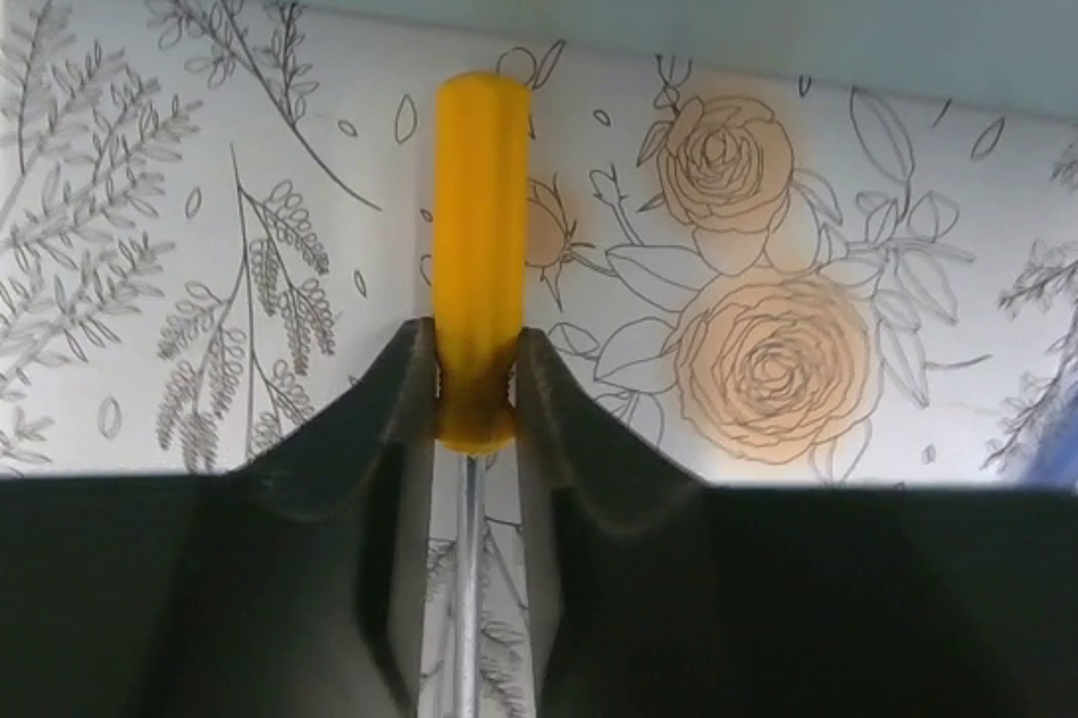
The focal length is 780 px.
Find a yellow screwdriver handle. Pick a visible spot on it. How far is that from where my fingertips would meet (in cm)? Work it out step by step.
Where the fingertips would meet: at (475, 344), depth ≈ 14.9 cm
Yellow screwdriver handle: at (479, 224), depth ≈ 13.6 cm
Ahead = object depth - fingertip depth = 13.6 - 14.9 = -1.3 cm
Right of the fingertips ≈ 0.1 cm
Down from the fingertips ≈ -2.3 cm
Total distance = √(ahead² + right² + down²) = √((-1.3)² + 0.1² + (-2.3)²) = 2.6 cm
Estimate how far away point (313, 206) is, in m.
0.15
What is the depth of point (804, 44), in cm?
13.7
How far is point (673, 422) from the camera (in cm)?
15.4
